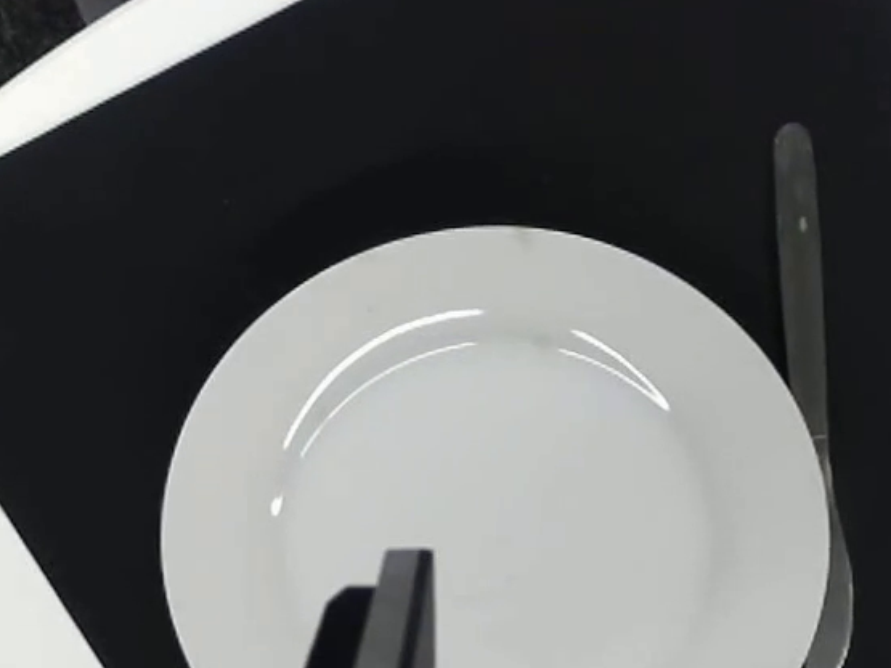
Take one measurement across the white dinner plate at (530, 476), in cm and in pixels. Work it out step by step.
Physical size ≈ 24.2 cm
Opposite edges: (181, 433), (824, 577)
Size in the image = √((824 - 181)² + (577 - 433)²) = 659 px
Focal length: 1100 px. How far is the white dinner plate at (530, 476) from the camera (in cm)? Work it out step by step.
Distance from the camera = focal length · physical size / size in the image = 1100 · 24.2 / 659 = 40.4 cm
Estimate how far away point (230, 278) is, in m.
0.395
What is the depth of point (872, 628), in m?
0.436
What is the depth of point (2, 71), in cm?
107.2
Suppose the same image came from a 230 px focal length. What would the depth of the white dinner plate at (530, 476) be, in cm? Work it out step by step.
Distance from the camera = focal length · physical size / size in the image = 230 · 24.2 / 659 = 8.4 cm
